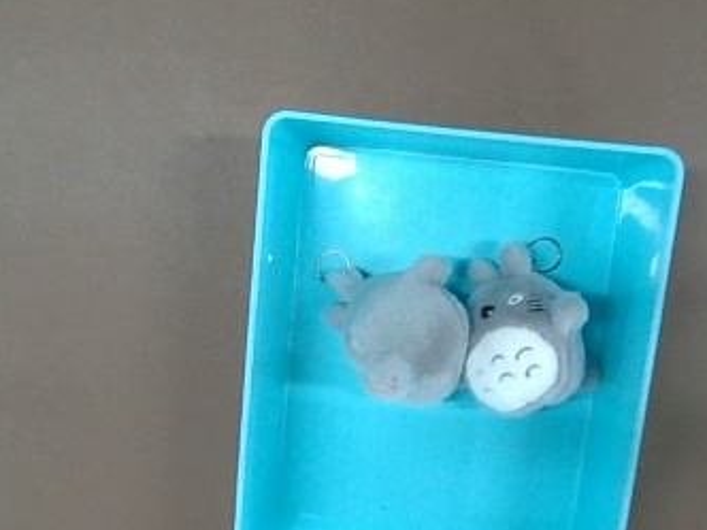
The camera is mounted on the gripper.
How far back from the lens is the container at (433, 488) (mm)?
It's 595 mm away.
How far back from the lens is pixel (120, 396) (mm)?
It's 609 mm away.
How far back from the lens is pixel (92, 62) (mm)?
It's 595 mm away.
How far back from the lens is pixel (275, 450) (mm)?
It's 578 mm away.
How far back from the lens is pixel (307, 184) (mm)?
It's 588 mm away.
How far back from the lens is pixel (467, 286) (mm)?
It's 583 mm away.
